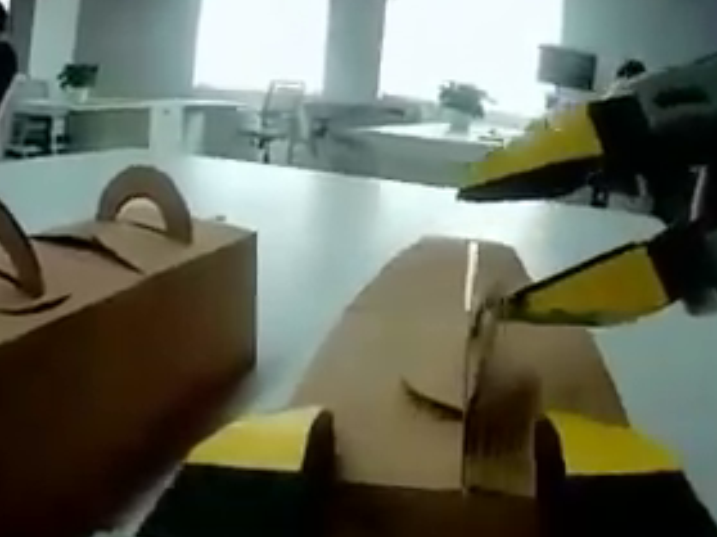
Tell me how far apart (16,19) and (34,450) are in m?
6.598

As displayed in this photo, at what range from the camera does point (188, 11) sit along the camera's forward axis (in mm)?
5193

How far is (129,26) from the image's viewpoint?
545.5cm

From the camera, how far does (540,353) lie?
17.2 cm

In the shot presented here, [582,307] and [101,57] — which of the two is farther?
[101,57]

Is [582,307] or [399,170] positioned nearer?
[582,307]

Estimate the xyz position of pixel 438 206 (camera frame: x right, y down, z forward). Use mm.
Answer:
(123, -95, 833)

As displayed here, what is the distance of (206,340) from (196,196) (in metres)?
0.544

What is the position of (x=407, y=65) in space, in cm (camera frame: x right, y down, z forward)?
(42.8, -183.4, 468.7)

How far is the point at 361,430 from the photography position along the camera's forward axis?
5.17 inches

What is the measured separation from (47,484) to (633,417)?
29.4cm

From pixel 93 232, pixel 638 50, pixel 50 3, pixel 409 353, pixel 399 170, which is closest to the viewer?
pixel 409 353

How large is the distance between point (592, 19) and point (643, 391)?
4.783m

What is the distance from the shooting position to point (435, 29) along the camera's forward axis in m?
4.530

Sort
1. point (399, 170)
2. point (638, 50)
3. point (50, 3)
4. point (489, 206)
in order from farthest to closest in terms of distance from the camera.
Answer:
point (50, 3), point (638, 50), point (399, 170), point (489, 206)

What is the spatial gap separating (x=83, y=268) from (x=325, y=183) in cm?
76.6

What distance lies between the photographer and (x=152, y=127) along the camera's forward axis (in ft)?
13.054

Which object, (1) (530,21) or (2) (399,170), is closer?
(2) (399,170)

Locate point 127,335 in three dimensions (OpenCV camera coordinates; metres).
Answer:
(-0.095, 0.030, 0.210)

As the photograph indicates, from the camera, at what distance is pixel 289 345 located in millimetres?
357

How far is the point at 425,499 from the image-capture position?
11.2cm

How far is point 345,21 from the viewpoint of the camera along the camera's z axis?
15.603ft

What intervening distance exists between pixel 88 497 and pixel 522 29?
16.086 feet
